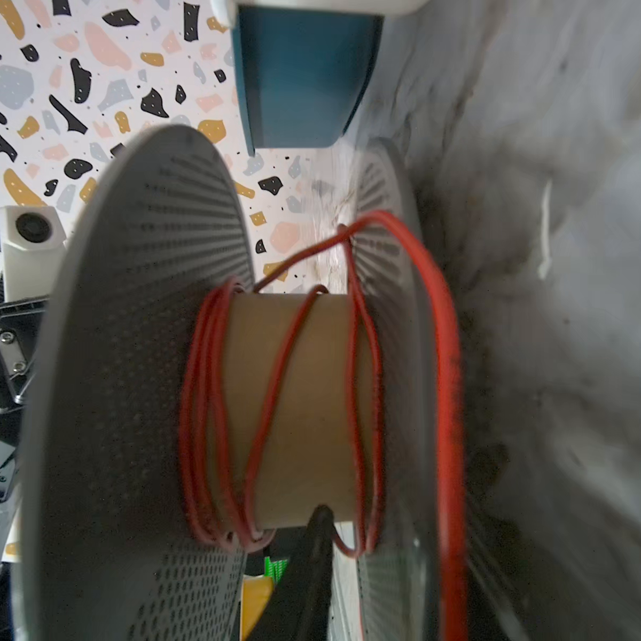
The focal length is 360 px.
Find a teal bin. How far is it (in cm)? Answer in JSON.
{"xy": [302, 54], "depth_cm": 16.4}
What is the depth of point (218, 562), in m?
0.120
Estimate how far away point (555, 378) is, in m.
0.072
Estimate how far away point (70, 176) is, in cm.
61.5
